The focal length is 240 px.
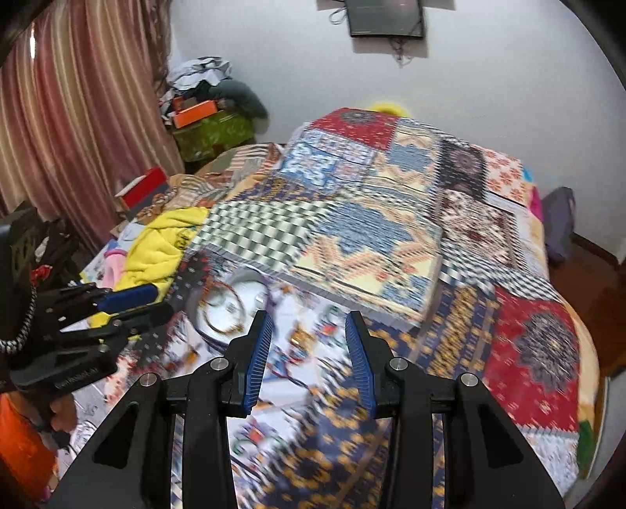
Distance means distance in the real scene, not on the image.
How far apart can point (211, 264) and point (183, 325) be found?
0.340 feet

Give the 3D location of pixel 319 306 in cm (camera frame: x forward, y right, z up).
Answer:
(27.1, 1.7, -5.4)

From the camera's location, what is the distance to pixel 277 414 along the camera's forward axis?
0.20 metres

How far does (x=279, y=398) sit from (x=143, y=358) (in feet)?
0.71

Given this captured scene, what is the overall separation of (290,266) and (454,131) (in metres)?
1.34

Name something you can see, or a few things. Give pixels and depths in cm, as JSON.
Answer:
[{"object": "dish", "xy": [231, 305], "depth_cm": 26.2}]

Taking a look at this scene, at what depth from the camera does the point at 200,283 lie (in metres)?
0.33

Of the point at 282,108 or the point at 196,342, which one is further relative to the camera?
the point at 282,108

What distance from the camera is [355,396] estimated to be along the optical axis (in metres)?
0.20

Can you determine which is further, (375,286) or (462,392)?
(375,286)

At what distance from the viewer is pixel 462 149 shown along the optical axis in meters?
0.52

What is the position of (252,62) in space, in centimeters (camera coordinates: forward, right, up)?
(122.7, -36.3, 135.5)

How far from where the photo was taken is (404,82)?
0.98 metres

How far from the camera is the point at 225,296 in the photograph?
0.27 meters

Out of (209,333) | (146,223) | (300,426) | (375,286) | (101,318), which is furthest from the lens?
(146,223)

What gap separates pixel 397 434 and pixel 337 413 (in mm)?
174

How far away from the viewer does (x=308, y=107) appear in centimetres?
136.8

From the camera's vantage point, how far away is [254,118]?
157.1 centimetres
